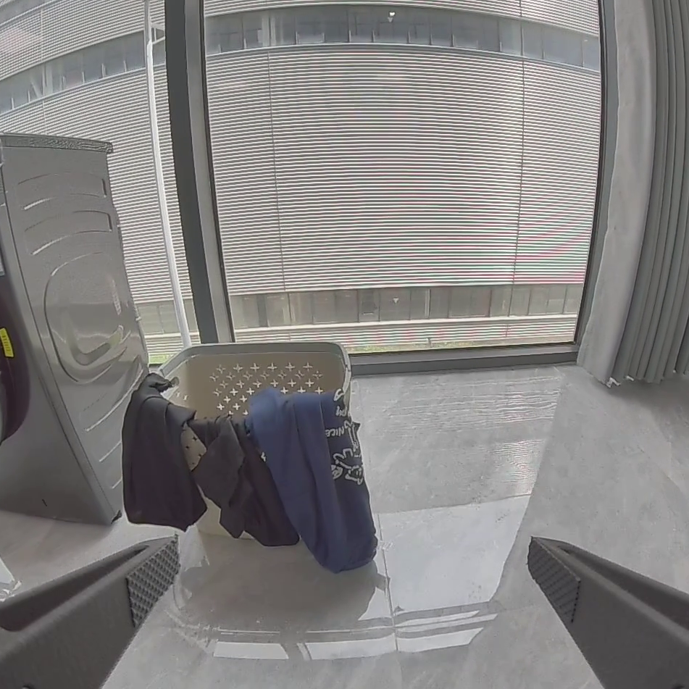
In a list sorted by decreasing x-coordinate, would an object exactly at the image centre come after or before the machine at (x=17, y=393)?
before
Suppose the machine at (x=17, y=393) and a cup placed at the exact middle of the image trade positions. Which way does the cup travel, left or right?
left
